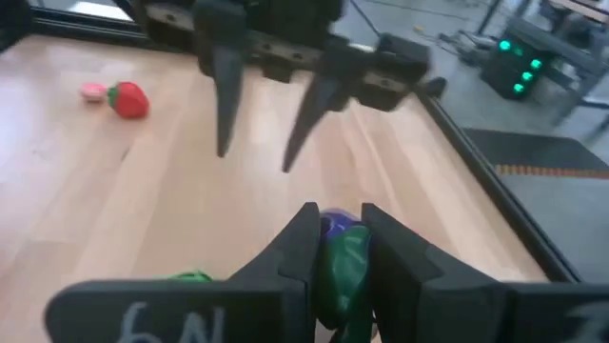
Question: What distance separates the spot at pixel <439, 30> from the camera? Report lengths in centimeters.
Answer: 398 centimeters.

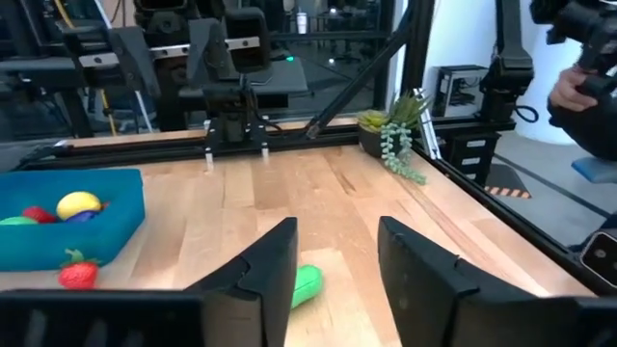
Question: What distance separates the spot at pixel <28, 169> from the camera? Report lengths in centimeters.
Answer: 53 centimeters.

